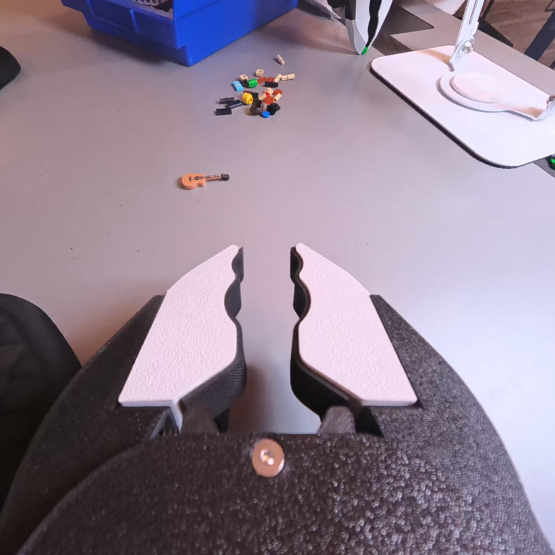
Along the viewing direction, how far away is the surface at (550, 38) (cm)? Roughly is fine. Use a full sentence.
=> The surface at (550, 38) appears at a camera distance of 136 cm.
Tell me the distance from the viewpoint to the surface at (32, 467). Give it in cm. Roughly is fine. Use a full sentence.
=> The distance from the camera to the surface at (32, 467) is 5 cm.
Tell me how far it is between the surface at (312, 105) and the surface at (335, 322). Give it in cm. Roughly is fine. Use a full sentence.
=> The estimated distance from the surface at (335, 322) to the surface at (312, 105) is 30 cm.
Compute the depth of the surface at (527, 63) in camera coordinates. Give it in cm. Roughly is fine. Use a full sentence.
=> The surface at (527, 63) appears at a camera distance of 37 cm.
